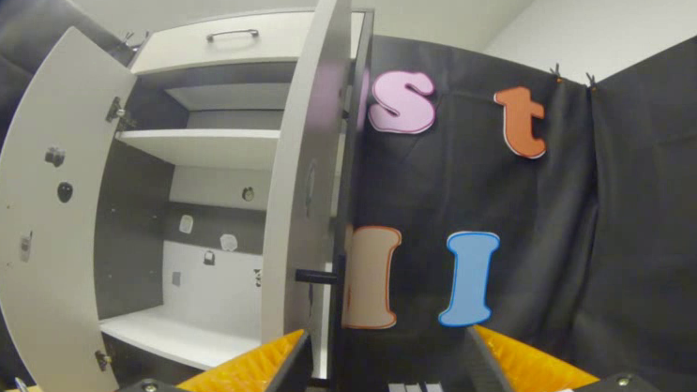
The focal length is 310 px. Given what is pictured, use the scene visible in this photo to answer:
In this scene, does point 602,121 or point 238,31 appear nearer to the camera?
point 238,31

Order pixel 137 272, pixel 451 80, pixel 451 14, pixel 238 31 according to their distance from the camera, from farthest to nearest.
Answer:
pixel 451 14 → pixel 451 80 → pixel 137 272 → pixel 238 31

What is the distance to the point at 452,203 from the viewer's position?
30.49 inches

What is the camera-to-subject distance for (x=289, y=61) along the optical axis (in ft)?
1.664

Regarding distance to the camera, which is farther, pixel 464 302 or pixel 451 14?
pixel 451 14

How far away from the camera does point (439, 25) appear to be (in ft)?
5.984

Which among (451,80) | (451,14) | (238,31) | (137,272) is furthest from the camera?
(451,14)

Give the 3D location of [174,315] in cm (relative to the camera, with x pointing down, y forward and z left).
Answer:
(35.1, 65.0, 47.7)

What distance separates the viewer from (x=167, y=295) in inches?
25.87

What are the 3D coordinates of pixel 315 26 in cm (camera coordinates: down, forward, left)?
(-16.4, 21.9, 3.2)

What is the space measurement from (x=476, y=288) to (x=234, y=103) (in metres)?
0.870

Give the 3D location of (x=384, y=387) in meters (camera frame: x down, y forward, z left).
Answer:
(0.636, 0.707, -0.087)

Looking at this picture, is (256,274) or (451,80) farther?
(451,80)

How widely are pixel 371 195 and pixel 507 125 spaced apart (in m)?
0.487

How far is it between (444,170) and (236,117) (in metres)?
0.604

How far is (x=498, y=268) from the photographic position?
0.733 metres

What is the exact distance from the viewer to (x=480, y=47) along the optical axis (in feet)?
6.487

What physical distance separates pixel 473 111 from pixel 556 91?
1.228 ft

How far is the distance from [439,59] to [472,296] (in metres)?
0.858

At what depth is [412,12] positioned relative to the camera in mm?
1729

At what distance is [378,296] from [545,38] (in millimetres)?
1719

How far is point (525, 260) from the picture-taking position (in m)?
0.719

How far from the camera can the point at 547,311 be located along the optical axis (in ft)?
2.196
